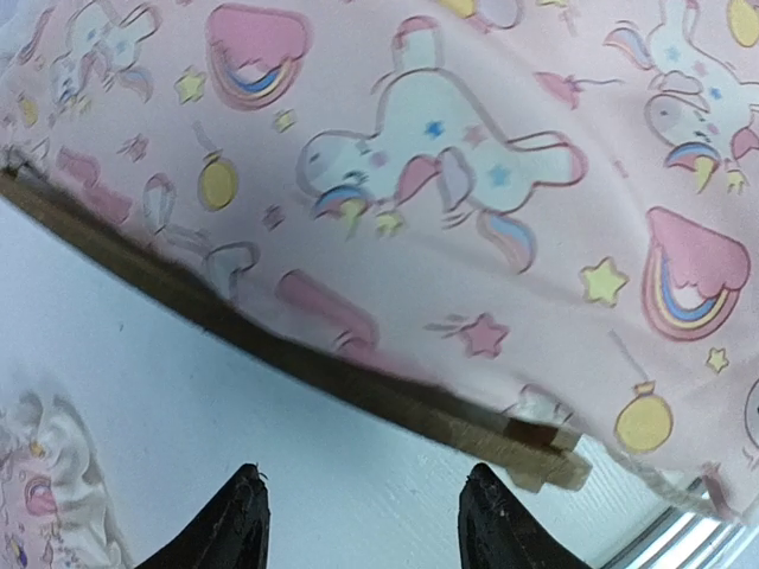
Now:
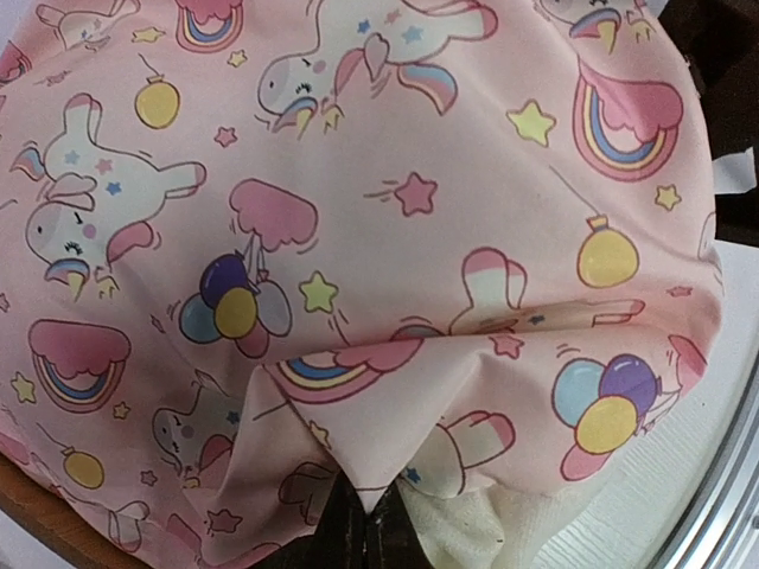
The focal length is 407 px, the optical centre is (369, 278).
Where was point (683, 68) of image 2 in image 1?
moved
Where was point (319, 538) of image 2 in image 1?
on the gripper
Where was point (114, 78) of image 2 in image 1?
out of view
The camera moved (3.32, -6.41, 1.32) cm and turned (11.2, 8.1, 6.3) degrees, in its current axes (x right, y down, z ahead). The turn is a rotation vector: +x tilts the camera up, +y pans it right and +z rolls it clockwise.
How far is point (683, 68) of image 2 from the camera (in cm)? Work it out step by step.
Match in image 1: it moved, so can't triangulate
Depth by eye ≈ 7.3 cm
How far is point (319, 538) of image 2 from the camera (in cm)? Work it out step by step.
Match in image 1: it moves with the camera, so can't triangulate
Depth by eye ≈ 6.3 cm
